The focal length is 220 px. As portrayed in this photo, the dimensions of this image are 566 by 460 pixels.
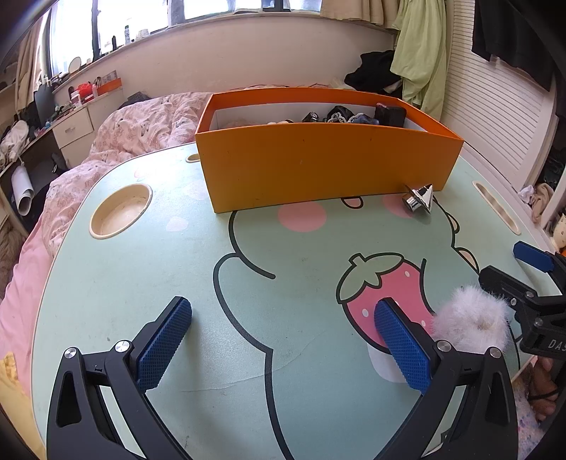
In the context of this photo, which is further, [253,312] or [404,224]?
[404,224]

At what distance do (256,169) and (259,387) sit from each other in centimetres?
12.7

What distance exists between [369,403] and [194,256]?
13.5 centimetres

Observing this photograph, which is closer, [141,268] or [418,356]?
[418,356]

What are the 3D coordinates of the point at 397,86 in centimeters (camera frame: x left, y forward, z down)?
(-64.0, 85.0, -82.8)

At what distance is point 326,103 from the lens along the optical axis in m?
0.216

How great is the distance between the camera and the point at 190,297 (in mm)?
116

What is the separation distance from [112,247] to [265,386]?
0.154 meters

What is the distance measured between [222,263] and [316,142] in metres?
0.097

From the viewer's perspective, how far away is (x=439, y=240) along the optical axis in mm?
145

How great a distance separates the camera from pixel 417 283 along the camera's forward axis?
121mm

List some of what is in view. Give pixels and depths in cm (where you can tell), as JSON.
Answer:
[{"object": "orange box", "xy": [318, 166], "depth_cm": 14.4}, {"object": "shiny silver cone", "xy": [419, 198], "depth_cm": 14.7}, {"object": "white fluffy pom-pom", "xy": [471, 318]}, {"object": "green cartoon lap table", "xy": [142, 283], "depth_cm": 12.0}, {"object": "pink quilt", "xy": [142, 127], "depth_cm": 62.3}]

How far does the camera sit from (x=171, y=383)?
8.1cm

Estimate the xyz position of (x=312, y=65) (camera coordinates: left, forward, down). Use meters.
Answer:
(-0.198, 1.038, -1.072)

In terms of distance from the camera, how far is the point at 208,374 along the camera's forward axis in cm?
8.7

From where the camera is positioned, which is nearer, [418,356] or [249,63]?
[418,356]

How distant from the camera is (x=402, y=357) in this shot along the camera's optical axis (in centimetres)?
7.2

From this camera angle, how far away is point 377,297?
11.6cm
